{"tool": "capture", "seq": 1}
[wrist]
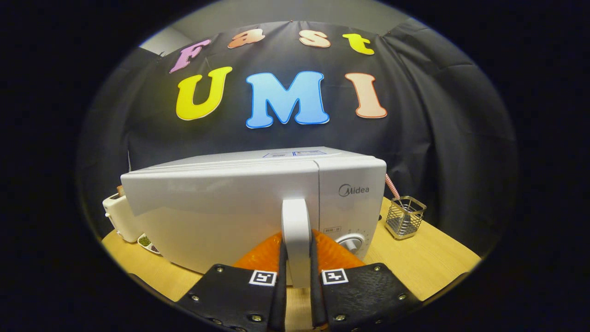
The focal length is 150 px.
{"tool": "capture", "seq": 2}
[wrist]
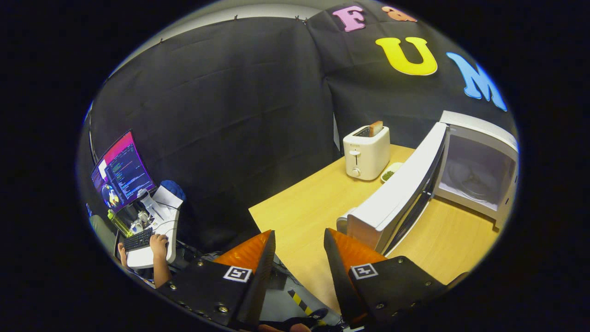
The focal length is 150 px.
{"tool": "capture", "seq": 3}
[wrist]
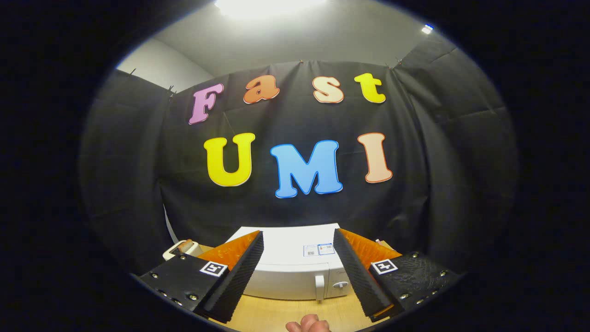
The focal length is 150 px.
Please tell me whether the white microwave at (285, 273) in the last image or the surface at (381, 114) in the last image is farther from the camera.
The surface at (381, 114) in the last image.
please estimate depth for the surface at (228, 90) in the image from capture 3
30.3 inches.
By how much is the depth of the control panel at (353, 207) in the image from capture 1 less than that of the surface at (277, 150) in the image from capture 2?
28.5 inches.
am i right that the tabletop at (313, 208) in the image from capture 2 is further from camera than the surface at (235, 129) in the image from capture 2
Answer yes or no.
No.
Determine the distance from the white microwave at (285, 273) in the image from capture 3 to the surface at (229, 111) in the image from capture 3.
35.9 inches.
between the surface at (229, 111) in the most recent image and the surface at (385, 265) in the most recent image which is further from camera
The surface at (229, 111) in the most recent image.
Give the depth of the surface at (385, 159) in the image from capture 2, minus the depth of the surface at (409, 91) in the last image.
-5.8 inches.
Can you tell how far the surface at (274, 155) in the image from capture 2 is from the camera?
34.0 inches.
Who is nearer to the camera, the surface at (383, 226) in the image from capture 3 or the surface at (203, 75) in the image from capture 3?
The surface at (383, 226) in the image from capture 3.
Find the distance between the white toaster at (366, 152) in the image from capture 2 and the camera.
16.8 inches.
